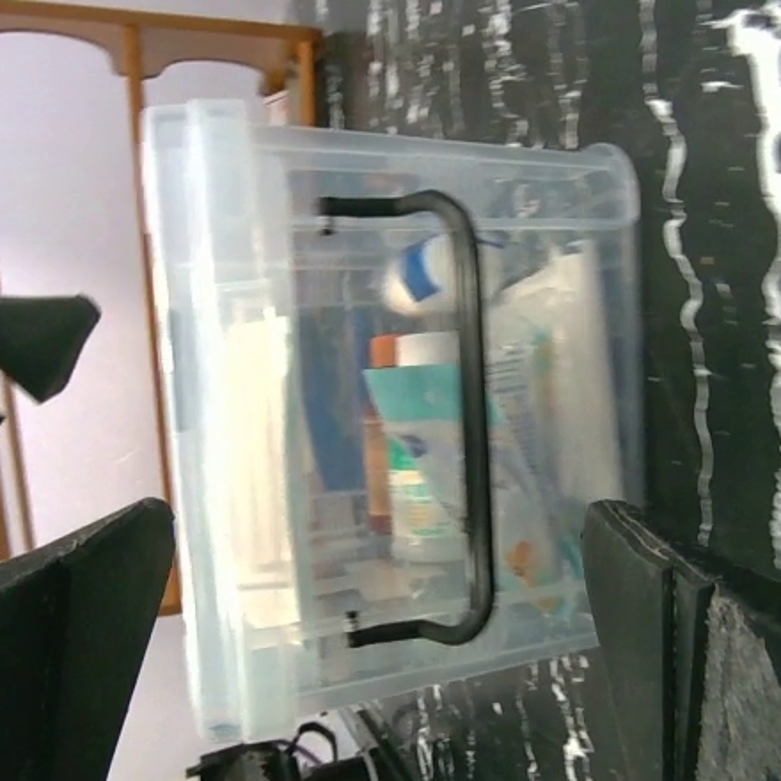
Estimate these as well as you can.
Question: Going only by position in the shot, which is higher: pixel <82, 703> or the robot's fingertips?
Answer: The robot's fingertips are higher in the shot.

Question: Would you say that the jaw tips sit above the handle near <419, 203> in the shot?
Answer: No.

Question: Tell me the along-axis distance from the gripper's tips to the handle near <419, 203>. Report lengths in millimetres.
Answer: 63 mm from the fingertips.

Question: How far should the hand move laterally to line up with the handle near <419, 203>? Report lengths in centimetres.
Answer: For the handle near <419, 203>: 1.0 cm right.

